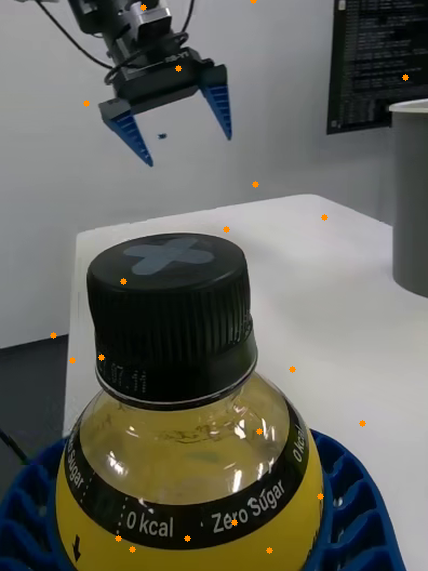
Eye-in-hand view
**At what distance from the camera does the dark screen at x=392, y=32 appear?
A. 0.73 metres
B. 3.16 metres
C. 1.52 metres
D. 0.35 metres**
C

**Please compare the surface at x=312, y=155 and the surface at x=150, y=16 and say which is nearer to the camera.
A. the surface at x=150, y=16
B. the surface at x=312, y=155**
A

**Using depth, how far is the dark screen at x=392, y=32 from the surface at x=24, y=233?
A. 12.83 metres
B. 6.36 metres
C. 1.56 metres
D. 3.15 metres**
C

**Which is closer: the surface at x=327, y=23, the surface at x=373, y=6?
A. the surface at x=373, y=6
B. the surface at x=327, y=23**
A

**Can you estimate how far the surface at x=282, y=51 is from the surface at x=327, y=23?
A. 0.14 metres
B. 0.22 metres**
B

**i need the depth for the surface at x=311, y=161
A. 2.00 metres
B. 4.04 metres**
A

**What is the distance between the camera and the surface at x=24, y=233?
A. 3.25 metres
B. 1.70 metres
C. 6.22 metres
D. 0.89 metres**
B

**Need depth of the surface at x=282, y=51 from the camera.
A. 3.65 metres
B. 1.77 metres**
B

